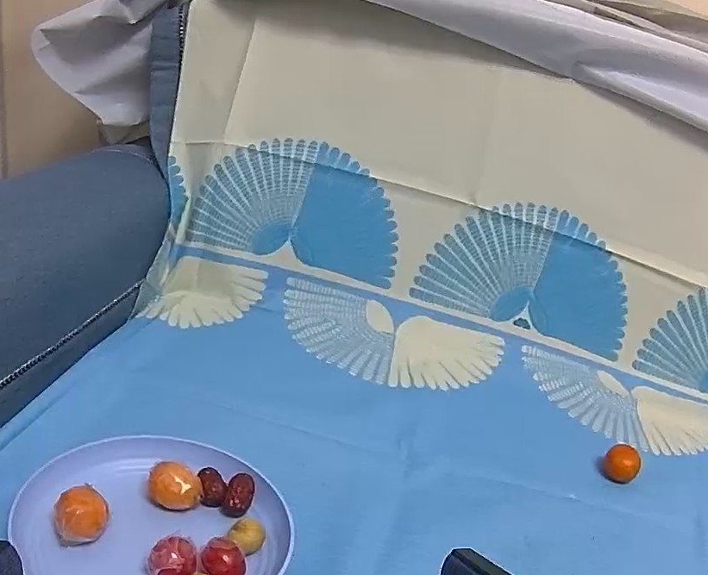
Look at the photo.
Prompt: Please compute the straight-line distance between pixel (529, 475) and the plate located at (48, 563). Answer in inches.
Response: 16.7 inches.

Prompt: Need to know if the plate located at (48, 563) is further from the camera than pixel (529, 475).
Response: No.

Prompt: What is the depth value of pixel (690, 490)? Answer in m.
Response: 0.582 metres.

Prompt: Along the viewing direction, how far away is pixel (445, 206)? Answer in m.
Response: 0.792 metres.

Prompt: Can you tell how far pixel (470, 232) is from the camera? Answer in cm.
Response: 79.3 centimetres.

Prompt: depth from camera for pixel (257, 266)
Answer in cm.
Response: 81.9 centimetres.

